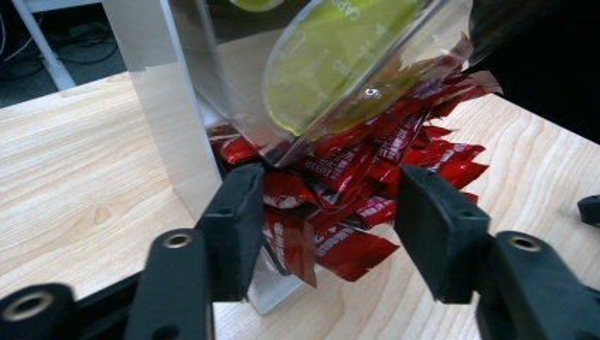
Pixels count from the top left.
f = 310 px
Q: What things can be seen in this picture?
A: A clear plastic dispenser with a green label, a pile of small red packets, two black gripper fingers, a light wooden tabletop and some cables in the background.
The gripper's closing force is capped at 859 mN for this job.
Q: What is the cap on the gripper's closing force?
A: 859 mN
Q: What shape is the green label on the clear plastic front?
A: Rounded, with curved edges
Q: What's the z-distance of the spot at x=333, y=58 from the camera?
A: Around 6.8 centimetres.
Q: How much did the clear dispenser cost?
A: The photo can't show what the dispenser cost.
